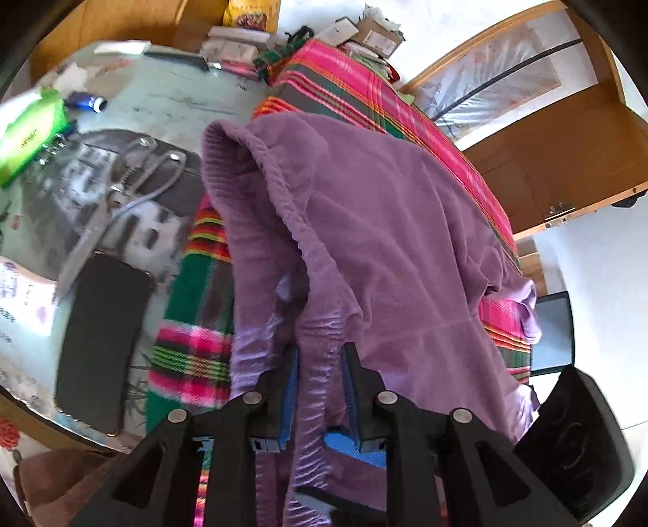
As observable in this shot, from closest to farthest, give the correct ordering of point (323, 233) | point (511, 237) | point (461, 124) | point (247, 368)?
point (247, 368) < point (323, 233) < point (511, 237) < point (461, 124)

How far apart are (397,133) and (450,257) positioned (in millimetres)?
192

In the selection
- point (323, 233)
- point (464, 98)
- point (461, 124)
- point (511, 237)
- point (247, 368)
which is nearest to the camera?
point (247, 368)

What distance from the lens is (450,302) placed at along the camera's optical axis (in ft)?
0.700

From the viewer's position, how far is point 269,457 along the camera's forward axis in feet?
0.342

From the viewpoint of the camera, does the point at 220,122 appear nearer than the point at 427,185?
Yes

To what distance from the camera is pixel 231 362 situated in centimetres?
10.7

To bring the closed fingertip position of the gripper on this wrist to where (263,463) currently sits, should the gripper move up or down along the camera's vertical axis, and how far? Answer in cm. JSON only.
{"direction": "down", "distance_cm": 5.7}

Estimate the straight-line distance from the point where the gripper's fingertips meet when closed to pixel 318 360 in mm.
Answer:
11

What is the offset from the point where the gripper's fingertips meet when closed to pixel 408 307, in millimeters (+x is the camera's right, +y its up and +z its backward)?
(66, 18, -48)

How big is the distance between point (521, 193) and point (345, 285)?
54.95 inches

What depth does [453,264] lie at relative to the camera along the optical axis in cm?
22.8

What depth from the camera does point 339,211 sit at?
16.6cm

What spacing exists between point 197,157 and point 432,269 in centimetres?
29.7

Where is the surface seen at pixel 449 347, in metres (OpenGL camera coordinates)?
(0.117, -0.057, -0.200)

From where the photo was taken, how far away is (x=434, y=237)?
0.738 ft

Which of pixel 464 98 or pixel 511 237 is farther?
pixel 464 98

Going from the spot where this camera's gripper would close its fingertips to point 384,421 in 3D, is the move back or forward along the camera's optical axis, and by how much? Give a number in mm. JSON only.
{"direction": "back", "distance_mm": 59}

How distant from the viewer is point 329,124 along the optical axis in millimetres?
179

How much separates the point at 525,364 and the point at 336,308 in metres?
0.617

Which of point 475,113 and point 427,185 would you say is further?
point 475,113

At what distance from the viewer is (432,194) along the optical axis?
242mm

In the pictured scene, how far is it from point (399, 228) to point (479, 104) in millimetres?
1801

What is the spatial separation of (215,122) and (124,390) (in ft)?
0.767

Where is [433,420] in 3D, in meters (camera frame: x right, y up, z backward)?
(0.038, -0.046, -0.069)

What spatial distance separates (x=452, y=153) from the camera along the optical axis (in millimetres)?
419

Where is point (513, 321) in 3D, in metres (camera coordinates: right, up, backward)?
(0.402, -0.076, -0.403)
